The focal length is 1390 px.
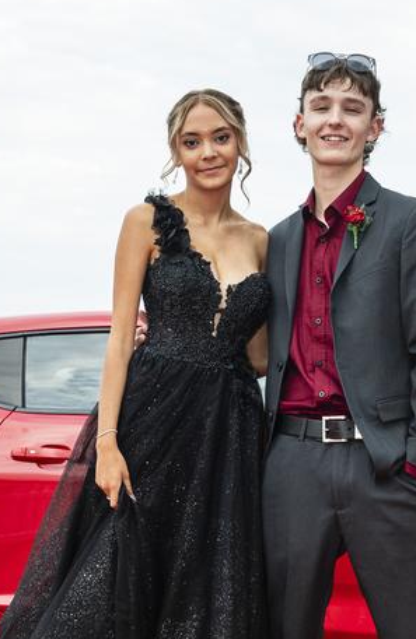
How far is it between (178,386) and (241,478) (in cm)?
29

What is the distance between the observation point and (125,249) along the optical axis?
3612 mm

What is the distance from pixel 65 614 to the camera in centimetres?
334

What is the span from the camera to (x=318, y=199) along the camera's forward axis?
3.49m

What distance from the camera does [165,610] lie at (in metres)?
3.35

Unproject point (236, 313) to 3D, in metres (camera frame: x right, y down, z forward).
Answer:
(0.07, -0.01, 3.52)

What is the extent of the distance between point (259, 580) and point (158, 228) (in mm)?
941

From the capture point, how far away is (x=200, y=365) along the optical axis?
3.52 m

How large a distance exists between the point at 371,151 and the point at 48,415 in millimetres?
1728

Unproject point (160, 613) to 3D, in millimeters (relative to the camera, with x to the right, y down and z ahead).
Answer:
(-117, 722, 3368)

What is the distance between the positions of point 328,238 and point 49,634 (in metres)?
1.19

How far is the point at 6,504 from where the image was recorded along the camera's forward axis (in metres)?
4.61

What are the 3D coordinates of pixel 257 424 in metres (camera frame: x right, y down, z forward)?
(0.12, 0.27, 3.51)

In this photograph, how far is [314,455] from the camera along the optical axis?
11.0 ft

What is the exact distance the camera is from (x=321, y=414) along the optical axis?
11.1 feet

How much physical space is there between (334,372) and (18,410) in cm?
172

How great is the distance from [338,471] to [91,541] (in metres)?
0.65

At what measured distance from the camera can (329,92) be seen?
11.3ft
